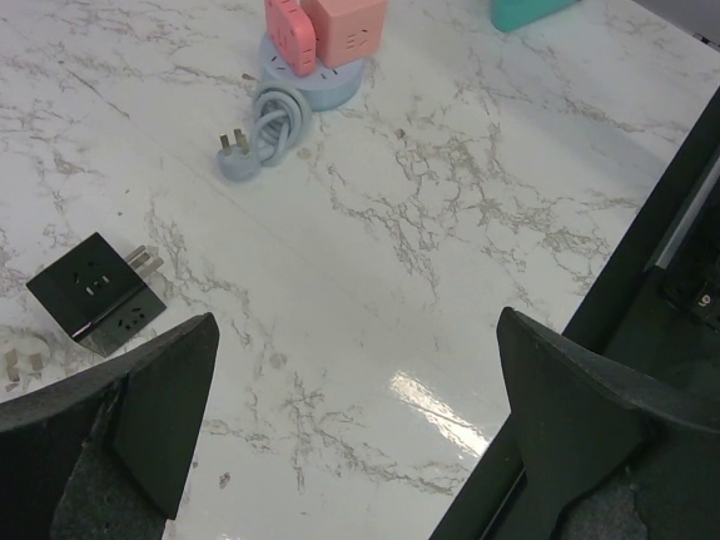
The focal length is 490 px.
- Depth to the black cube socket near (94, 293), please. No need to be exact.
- The black cube socket near (94, 293) has a depth from the camera of 34 cm.
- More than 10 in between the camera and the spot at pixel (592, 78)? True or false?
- true
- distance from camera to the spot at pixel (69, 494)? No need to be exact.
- The estimated depth of the spot at pixel (69, 494) from the camera is 8 cm.
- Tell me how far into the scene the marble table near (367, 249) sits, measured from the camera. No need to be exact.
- Relative to the camera, the marble table near (367, 249) sits at a depth of 43 cm.
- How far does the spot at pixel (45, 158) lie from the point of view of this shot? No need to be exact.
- Seen from the camera, the spot at pixel (45, 158) lies at a depth of 44 cm.
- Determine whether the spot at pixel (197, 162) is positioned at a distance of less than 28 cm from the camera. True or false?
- false
